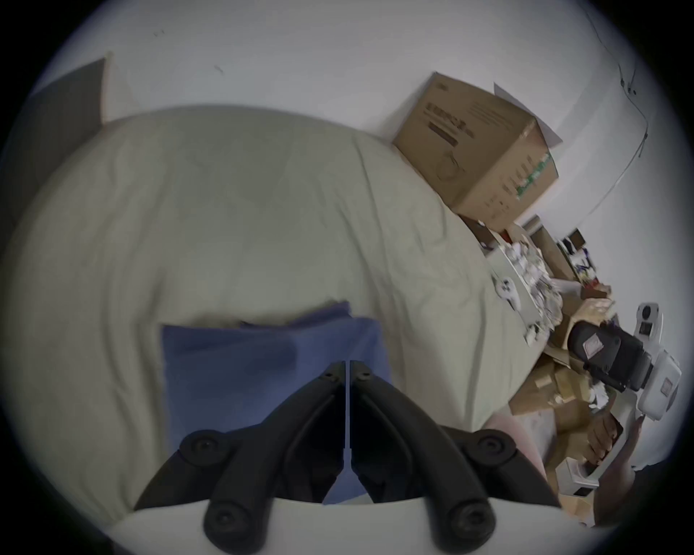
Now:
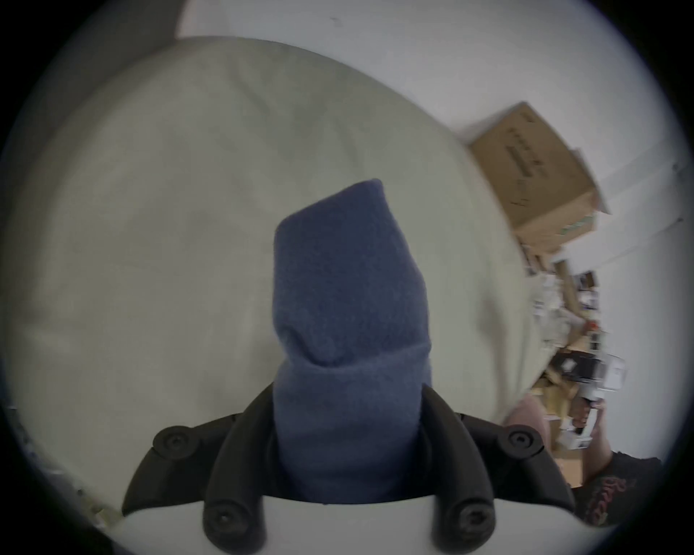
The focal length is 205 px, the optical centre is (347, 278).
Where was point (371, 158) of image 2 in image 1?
[186, 178]
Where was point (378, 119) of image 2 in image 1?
[232, 139]
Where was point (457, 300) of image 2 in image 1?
[254, 305]
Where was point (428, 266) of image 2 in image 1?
[202, 268]
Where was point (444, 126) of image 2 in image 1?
[357, 128]
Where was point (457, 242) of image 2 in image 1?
[287, 231]
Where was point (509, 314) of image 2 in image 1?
[432, 312]
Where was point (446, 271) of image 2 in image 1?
[240, 269]
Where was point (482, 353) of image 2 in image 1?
hidden
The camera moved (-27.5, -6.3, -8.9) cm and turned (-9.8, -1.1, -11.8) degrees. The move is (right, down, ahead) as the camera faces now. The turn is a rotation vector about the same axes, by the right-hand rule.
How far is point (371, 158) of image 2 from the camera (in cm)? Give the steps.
Same point in image 1: (186, 178)
Lens distortion: too large to triangulate
Depth by eye ≈ 31.6 cm
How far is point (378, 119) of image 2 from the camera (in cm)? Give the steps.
Same point in image 1: (232, 139)
Lens distortion: too large to triangulate
Depth by eye ≈ 40.9 cm
